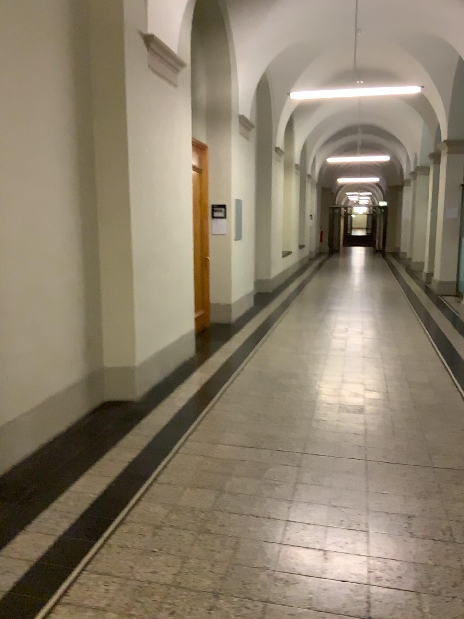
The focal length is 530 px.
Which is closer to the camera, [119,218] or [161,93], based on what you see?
[119,218]

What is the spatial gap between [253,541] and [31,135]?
270 centimetres

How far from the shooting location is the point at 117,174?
4.17 meters

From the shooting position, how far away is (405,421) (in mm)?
3961

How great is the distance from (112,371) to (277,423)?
4.81 ft

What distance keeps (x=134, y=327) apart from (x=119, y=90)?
1.90 meters

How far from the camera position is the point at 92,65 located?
13.1ft

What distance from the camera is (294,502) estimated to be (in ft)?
9.39

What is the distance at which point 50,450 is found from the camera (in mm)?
3482

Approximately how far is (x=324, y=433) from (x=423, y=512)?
1067mm

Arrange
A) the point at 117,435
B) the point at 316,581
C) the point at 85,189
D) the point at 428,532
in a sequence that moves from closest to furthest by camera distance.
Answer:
the point at 316,581 < the point at 428,532 < the point at 117,435 < the point at 85,189

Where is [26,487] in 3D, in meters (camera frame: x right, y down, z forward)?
(-1.15, 1.00, 2.96)

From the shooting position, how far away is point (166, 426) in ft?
12.8

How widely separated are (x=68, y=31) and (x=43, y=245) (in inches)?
61.3

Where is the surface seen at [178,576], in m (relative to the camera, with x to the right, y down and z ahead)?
(-0.23, 1.14, 2.28)

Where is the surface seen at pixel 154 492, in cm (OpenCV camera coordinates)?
(-43, 102, 296)

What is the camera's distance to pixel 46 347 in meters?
3.59

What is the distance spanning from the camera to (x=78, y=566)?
233 centimetres

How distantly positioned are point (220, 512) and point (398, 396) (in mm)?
2271

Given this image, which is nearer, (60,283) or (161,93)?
(60,283)

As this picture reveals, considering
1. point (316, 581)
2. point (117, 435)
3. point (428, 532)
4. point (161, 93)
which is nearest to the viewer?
point (316, 581)

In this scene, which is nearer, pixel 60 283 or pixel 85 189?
pixel 60 283

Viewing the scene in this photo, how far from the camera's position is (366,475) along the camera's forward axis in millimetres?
3153
